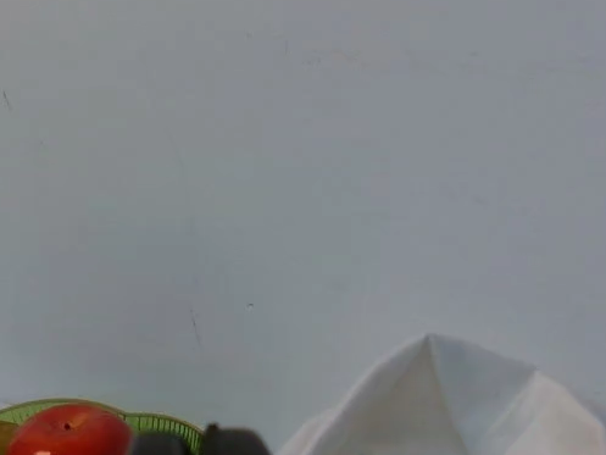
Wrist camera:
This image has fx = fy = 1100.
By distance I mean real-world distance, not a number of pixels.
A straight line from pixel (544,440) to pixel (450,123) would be 173 mm long.
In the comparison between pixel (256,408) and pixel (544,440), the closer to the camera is pixel (544,440).
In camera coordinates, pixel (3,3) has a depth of 688 mm.
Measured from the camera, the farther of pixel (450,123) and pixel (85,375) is pixel (85,375).
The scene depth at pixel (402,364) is 586 mm.
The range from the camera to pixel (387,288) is 658 mm.
